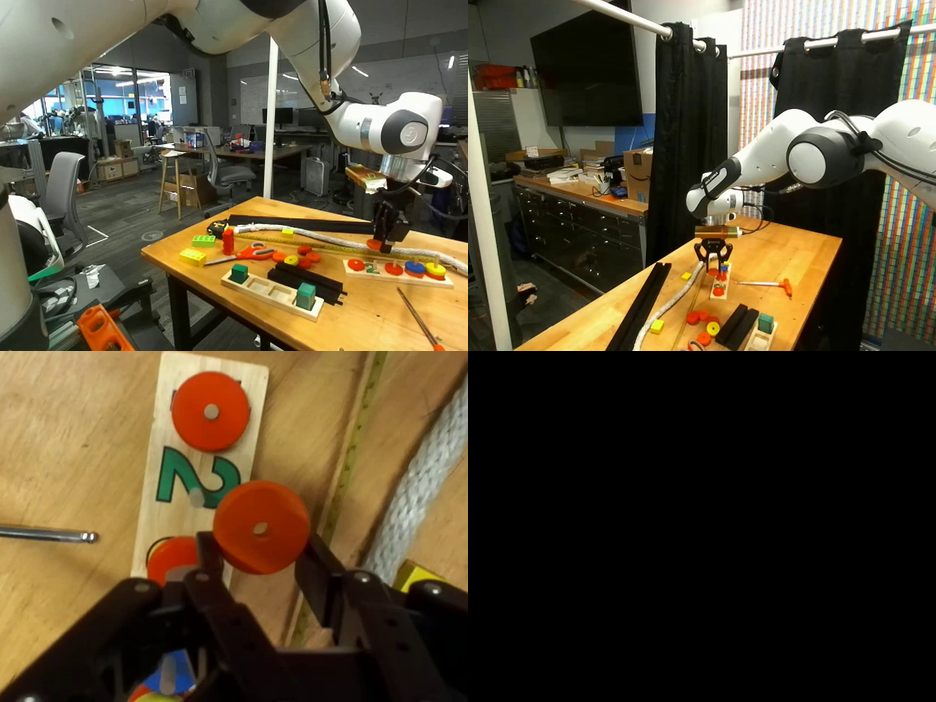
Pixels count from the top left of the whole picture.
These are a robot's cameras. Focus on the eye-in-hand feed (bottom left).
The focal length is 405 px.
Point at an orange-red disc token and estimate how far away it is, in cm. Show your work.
Location: (261, 557)
Edges: (241, 484), (284, 569)
Size in the image = √((284 − 241)² + (569 − 484)²) = 95 px
Real size ≈ 3.7 cm
Depth = focal length × real size ÷ size in the image = 405 × 3.7 ÷ 95 = 15.8 cm
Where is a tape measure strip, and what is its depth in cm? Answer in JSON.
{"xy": [351, 449], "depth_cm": 20.0}
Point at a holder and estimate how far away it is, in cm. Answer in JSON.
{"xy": [162, 517], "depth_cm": 21.0}
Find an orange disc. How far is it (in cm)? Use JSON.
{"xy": [210, 429], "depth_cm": 19.0}
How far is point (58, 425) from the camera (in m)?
0.209
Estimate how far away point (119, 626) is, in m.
0.101
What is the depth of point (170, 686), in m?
0.233
